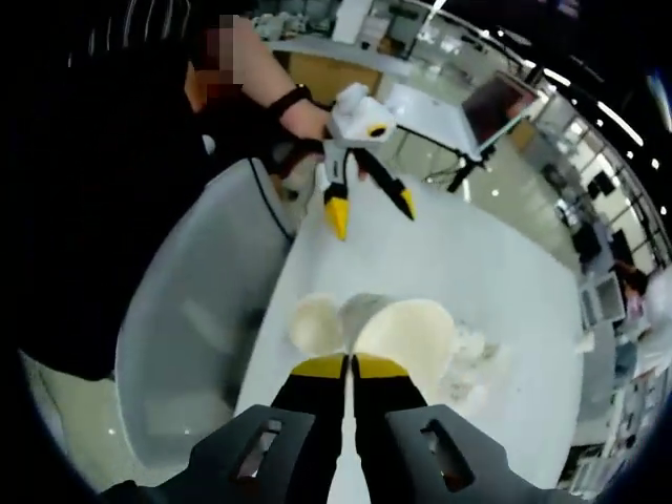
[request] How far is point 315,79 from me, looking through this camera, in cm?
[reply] 140.5 centimeters.
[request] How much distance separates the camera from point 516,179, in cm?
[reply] 270.7 centimeters.
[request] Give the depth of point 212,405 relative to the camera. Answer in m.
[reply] 0.243 meters.
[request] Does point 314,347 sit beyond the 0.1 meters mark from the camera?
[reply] Yes.
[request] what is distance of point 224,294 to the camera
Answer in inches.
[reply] 11.2 inches.
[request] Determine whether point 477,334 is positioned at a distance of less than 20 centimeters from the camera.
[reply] No.
